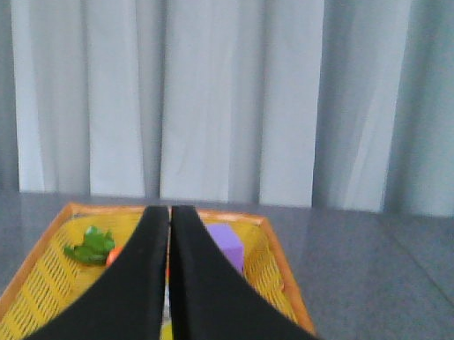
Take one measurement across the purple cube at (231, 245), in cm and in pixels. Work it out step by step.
True span ~ 6.1 cm
Endpoints: (215, 223), (243, 262)
Span in pixels = sqrt((243 - 215)**2 + (262 - 223)**2) = 48 px
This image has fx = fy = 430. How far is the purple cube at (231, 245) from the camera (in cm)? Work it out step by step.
Distance from the camera = focal length * true span / span in pixels = 430 * 6.1 / 48 = 54.6 cm
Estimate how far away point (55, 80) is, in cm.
77.6
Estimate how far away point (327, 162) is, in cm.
79.3
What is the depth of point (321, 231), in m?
0.708
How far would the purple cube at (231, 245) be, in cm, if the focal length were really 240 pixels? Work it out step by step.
Distance from the camera = focal length * true span / span in pixels = 240 * 6.1 / 48 = 30.5 cm
